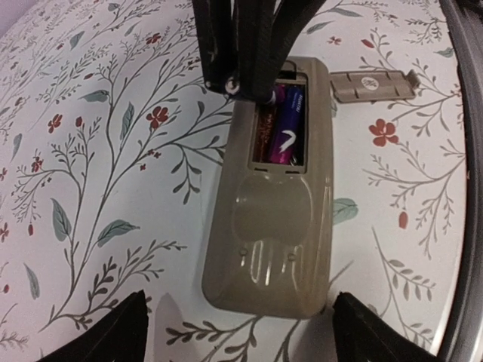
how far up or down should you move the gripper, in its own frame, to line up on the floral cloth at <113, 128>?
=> Up 51 millimetres
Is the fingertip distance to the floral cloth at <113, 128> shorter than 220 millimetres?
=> Yes
